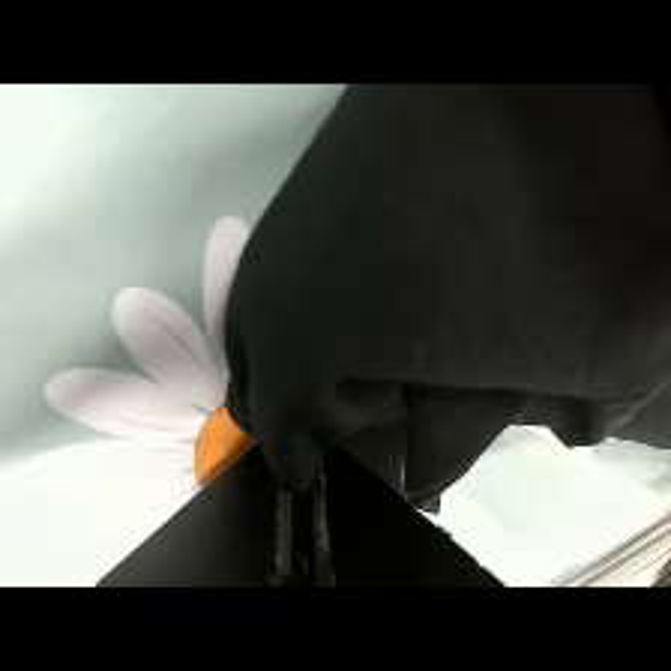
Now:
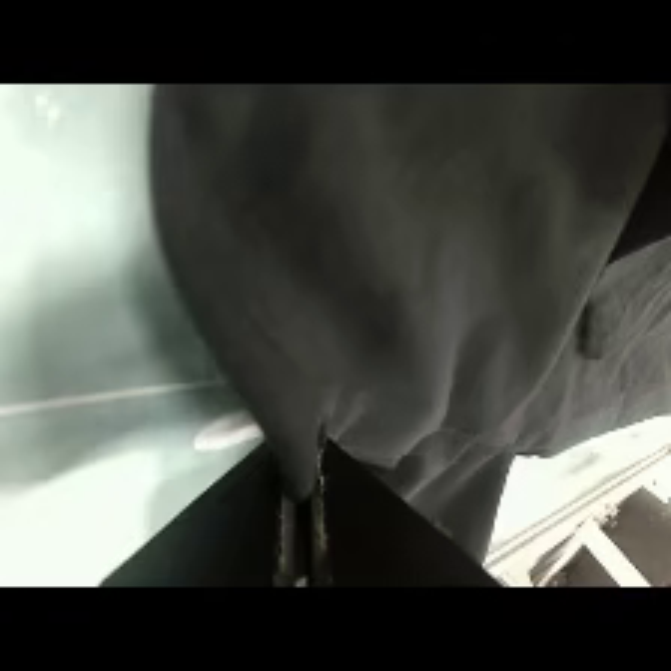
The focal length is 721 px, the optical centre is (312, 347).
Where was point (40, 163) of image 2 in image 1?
out of view
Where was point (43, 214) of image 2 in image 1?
out of view
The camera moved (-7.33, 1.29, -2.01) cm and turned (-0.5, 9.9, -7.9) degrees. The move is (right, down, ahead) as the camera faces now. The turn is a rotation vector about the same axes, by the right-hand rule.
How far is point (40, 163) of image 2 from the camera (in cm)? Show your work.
Match in image 1: out of view, so can't triangulate
Depth by eye ≈ 9.5 cm
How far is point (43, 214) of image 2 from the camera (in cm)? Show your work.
Match in image 1: out of view, so can't triangulate
Depth by eye ≈ 10.0 cm
